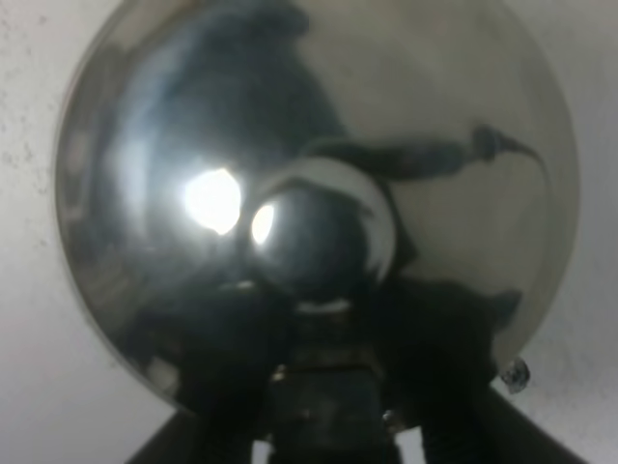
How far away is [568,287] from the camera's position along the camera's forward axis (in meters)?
0.175

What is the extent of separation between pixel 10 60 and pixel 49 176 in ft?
0.112

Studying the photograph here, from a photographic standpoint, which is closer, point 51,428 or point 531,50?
point 531,50

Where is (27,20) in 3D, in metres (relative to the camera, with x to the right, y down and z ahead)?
(-0.080, -0.060, 0.167)

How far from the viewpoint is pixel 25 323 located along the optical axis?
184 millimetres

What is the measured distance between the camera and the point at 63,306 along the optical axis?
18.2 cm

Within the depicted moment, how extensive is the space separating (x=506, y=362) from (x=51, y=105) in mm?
153

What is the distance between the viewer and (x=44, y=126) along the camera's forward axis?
0.564 feet

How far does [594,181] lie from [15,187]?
16.8cm

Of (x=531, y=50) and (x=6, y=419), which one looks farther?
(x=6, y=419)

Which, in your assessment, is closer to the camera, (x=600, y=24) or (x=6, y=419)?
(x=600, y=24)

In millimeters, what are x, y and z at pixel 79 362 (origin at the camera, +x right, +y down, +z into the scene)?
(-72, 40, 186)

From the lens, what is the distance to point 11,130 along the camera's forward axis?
0.173m

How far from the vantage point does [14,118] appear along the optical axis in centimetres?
17.2

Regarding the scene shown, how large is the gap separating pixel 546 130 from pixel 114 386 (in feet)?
0.493

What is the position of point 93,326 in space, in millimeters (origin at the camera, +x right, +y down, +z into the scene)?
(-67, 29, 183)

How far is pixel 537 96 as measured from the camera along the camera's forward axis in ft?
0.537

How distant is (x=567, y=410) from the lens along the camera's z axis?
0.599 ft

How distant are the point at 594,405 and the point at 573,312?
3.1cm

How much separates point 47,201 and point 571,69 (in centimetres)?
15.4

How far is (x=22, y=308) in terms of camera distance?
18.3 cm
